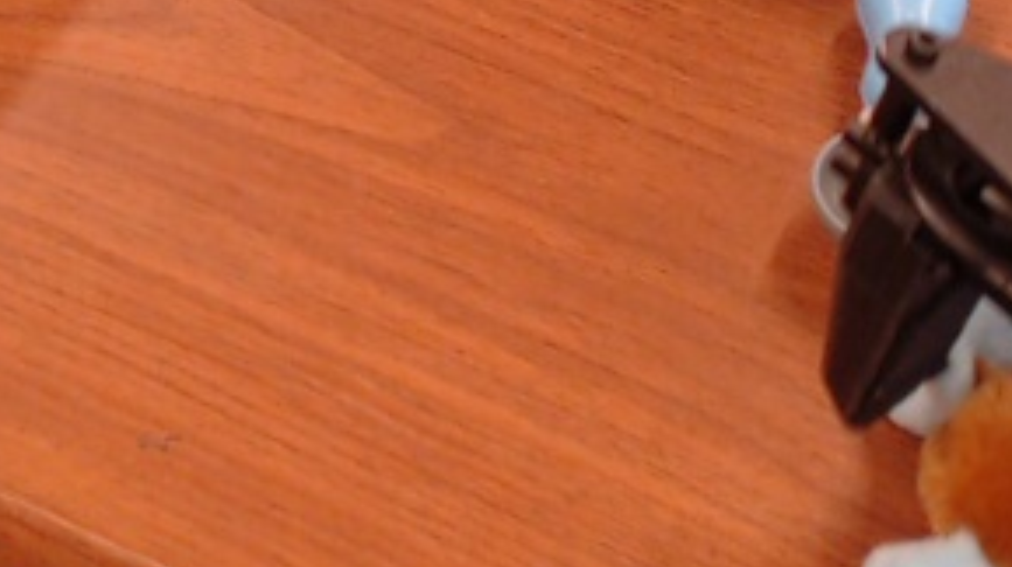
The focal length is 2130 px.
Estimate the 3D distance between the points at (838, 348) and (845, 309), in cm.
0.9
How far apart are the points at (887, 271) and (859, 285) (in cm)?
0.8
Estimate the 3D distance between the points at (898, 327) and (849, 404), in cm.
2.4
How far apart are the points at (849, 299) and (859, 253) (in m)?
0.010
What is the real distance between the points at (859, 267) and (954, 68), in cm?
3.6
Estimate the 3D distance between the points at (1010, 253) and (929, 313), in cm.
2.5
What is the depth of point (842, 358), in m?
0.344
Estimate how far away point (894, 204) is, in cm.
32.1
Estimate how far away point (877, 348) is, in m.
0.336
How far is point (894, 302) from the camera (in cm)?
32.8
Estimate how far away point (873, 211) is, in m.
0.324
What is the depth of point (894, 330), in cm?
33.1
